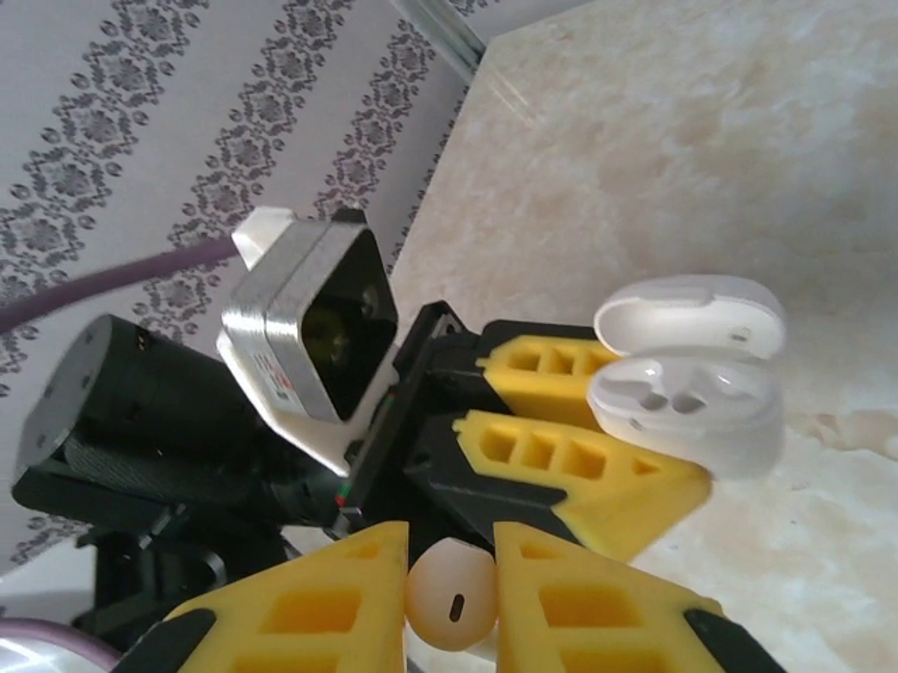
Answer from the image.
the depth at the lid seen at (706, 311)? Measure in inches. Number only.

5.1

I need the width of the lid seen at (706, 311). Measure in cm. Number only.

1.8

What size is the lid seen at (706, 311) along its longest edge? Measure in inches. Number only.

1.7

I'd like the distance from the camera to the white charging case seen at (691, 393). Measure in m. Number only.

0.131

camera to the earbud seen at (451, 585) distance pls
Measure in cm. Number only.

8.5

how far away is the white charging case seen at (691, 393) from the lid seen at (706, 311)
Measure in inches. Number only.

0.8

